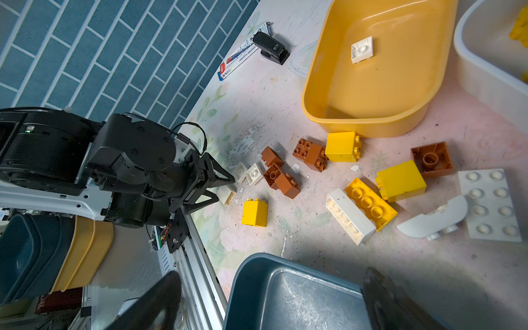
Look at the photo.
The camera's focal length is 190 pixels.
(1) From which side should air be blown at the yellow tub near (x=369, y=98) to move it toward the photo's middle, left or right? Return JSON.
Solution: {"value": "right"}
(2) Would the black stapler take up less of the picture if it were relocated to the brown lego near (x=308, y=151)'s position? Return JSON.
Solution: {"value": "no"}
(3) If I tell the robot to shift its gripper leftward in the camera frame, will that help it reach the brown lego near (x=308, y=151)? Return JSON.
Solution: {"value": "no"}
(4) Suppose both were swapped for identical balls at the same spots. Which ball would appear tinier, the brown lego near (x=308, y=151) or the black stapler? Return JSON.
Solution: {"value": "the black stapler"}
